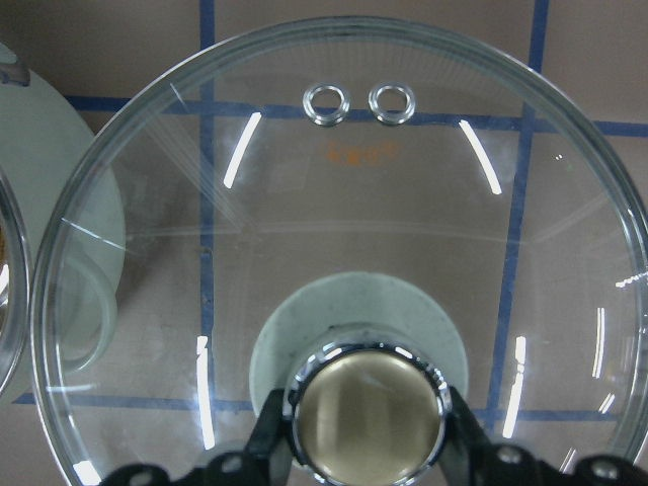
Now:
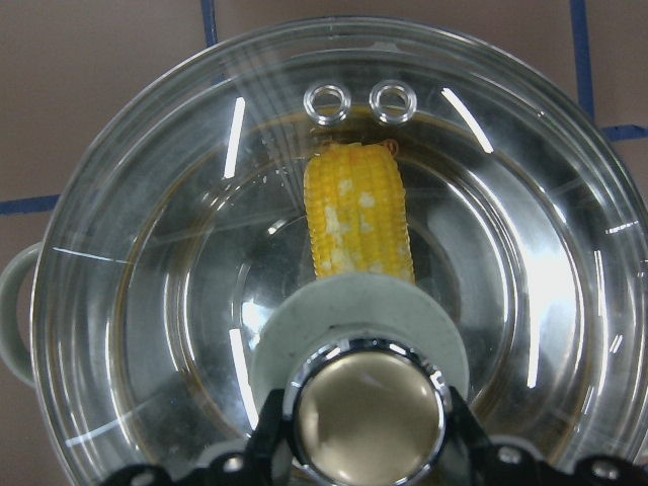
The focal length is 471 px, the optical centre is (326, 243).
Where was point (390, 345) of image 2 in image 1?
moved
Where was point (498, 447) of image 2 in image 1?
on the gripper
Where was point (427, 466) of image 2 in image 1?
moved
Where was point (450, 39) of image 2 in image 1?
moved
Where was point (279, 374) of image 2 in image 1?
moved
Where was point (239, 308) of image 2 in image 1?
out of view
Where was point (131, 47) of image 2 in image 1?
out of view
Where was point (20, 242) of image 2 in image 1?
out of view
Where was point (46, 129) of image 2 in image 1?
out of view
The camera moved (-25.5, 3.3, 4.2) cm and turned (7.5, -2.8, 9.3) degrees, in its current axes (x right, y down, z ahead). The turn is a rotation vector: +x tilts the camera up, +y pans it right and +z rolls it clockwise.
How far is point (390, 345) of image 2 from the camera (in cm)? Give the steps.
Match in image 1: it moved, so can't triangulate
Estimated depth ≈ 12.9 cm
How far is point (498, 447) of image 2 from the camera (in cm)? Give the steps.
Match in image 1: it moves with the camera, so can't triangulate
Estimated depth ≈ 11.4 cm
